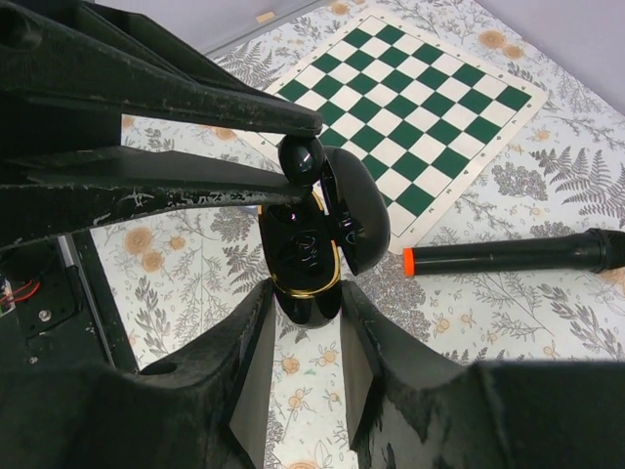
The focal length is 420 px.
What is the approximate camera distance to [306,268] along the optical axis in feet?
0.432

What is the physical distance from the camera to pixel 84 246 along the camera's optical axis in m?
0.570

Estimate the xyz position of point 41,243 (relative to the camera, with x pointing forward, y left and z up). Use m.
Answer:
(0.535, 0.348, -0.012)

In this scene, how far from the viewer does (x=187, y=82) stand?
0.111 m

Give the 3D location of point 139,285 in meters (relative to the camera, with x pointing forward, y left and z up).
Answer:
(0.532, 0.220, -0.065)

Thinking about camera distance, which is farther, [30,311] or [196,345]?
[30,311]

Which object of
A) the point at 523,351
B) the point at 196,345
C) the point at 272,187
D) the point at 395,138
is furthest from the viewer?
the point at 395,138

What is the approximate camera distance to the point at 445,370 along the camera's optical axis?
7.1 cm

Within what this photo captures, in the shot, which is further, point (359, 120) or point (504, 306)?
point (359, 120)

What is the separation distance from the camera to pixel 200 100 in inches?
4.42

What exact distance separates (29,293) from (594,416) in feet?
2.064

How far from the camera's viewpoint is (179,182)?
0.119m

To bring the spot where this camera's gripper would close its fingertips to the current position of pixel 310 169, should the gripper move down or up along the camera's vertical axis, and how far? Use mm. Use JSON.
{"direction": "up", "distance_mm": 41}

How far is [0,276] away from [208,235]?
0.290 meters

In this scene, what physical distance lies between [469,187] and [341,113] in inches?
8.33

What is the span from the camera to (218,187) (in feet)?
0.407

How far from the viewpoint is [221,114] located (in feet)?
0.381

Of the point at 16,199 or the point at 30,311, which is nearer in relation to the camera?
the point at 16,199

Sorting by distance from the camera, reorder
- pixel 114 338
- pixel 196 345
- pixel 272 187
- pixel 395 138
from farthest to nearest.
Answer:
1. pixel 395 138
2. pixel 114 338
3. pixel 272 187
4. pixel 196 345

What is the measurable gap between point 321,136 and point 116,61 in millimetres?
519

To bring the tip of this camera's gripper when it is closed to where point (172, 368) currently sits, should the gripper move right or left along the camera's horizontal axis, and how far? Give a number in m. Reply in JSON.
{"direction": "left", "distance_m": 0.023}

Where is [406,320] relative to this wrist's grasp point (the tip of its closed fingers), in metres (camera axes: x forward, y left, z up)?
(0.327, -0.108, -0.078)

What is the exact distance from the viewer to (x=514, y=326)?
461 millimetres

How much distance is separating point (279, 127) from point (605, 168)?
1.854 ft

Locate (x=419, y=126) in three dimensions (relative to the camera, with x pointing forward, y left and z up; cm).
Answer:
(59.5, -15.0, 15.2)

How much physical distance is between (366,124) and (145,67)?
0.530 meters

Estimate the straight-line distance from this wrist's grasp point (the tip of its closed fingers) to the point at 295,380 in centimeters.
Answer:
34.1
